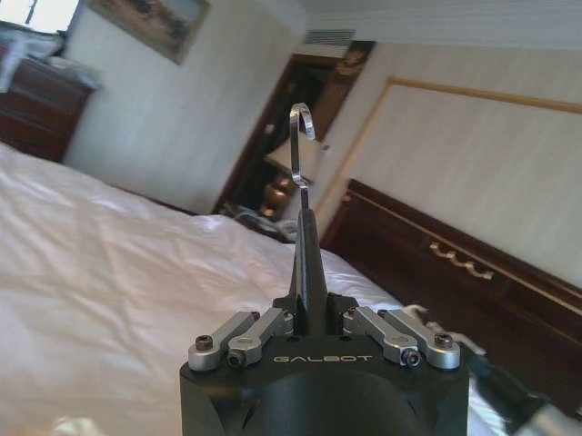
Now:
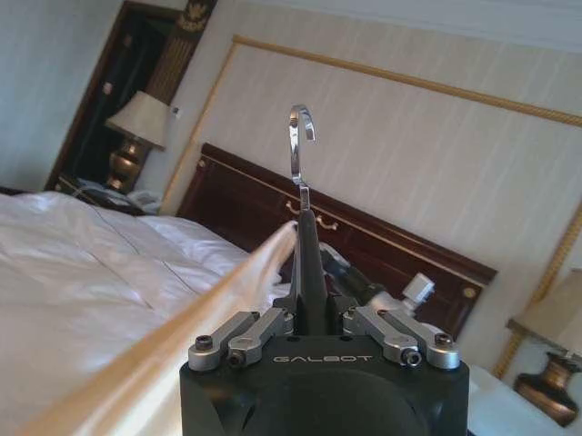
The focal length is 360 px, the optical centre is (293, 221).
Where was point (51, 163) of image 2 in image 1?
[219, 191]
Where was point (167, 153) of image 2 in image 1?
[315, 187]
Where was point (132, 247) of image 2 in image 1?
[278, 270]
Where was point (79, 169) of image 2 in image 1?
[239, 198]
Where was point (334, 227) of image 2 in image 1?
[487, 276]
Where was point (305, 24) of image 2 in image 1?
[466, 61]
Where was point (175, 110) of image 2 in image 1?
[326, 147]
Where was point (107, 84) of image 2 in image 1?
[270, 125]
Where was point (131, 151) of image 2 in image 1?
[284, 183]
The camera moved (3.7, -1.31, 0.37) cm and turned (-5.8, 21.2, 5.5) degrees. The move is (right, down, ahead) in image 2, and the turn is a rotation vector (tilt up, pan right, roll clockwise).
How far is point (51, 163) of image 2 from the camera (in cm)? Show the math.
Match in image 1: (219, 191)
Lens distortion: small
Without the rotation = (219, 191) rotated by (5.8, -21.2, -5.5) degrees = (53, 161)
Shift in x = 53 - 51 = 2 px, too small to triangulate
Depth by eye ≈ 343.6 cm
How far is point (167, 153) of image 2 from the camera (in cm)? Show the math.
Match in image 1: (315, 187)
Lens distortion: small
Without the rotation = (315, 187) rotated by (5.8, -21.2, -5.5) degrees = (172, 151)
Shift in x = 172 - 167 = 5 px, too small to triangulate
Depth by eye ≈ 276.5 cm
